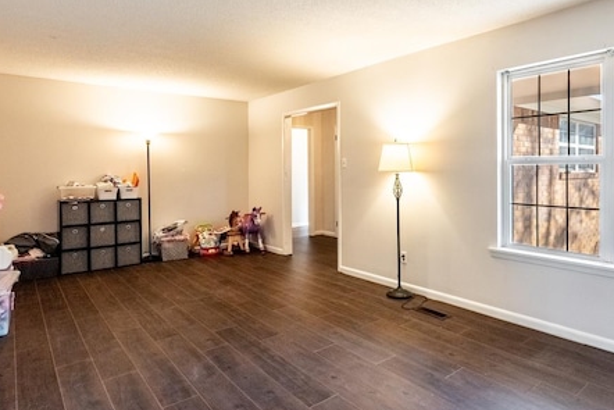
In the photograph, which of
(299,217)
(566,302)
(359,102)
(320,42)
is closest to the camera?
(566,302)

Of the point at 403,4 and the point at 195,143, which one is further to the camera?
the point at 195,143

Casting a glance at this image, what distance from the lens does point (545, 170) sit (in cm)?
302

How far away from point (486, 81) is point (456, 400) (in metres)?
2.49

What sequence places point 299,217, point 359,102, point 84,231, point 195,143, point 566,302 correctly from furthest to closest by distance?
1. point 299,217
2. point 195,143
3. point 84,231
4. point 359,102
5. point 566,302

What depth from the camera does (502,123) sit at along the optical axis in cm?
319

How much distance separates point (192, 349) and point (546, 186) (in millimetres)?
3011

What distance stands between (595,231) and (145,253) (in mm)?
5695

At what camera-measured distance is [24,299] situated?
4.39 meters

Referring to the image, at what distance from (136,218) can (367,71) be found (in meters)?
3.72

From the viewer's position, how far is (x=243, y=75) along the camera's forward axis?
16.1ft

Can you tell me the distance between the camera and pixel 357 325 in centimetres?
330

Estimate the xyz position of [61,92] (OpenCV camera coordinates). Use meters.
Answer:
(-3.18, -1.51, 5.47)

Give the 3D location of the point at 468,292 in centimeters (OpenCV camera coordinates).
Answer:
(148, 79, 350)

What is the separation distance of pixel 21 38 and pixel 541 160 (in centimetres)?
467

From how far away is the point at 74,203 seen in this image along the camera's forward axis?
5340 mm

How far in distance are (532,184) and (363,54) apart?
6.81 ft

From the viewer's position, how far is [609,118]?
257cm

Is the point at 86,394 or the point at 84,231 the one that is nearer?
the point at 86,394

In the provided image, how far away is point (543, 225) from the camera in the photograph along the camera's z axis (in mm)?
3060

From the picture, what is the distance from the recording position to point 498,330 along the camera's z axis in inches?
120

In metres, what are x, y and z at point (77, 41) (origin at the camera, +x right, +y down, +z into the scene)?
(-2.09, -1.53, 3.77)

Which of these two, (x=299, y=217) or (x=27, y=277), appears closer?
(x=27, y=277)
